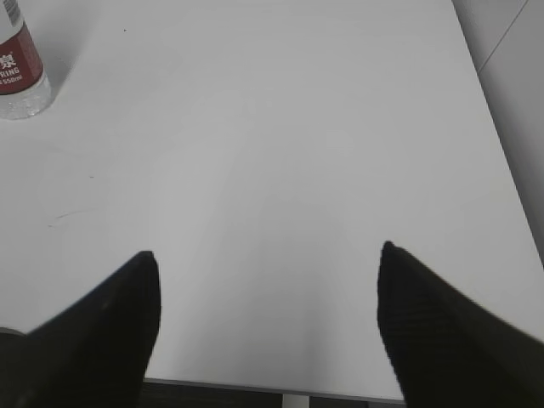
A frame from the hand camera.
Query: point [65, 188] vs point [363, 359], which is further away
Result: point [65, 188]
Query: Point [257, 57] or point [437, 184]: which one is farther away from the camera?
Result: point [257, 57]
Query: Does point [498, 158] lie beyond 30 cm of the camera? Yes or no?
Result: yes
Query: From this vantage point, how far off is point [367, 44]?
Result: 56.1 cm
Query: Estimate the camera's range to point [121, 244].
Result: 35.5 cm
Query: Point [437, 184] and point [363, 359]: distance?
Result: 20.1 cm
